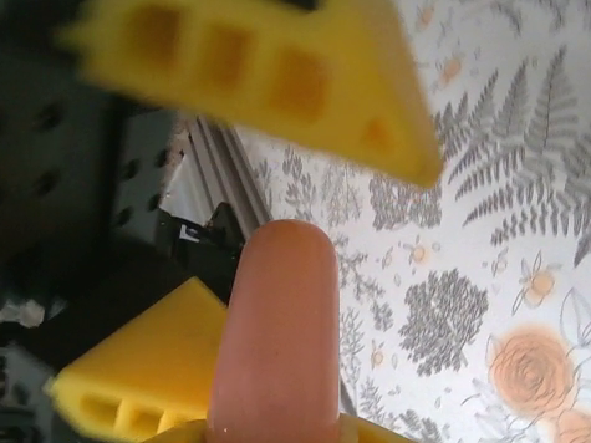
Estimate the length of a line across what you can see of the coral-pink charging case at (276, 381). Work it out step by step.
True size ≈ 2.1 cm
Endpoints: (213, 381), (337, 381)
Size in the image = 337 - 213 = 124 px
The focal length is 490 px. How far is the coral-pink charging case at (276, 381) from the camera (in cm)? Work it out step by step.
Distance = focal length × true size / size in the image = 490 × 2.1 / 124 = 8.3 cm
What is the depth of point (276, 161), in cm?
48.6
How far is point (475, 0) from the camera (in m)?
0.305
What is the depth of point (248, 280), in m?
0.092
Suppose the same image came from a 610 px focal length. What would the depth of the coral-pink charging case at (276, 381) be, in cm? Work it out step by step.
Distance = focal length × true size / size in the image = 610 × 2.1 / 124 = 10.3 cm
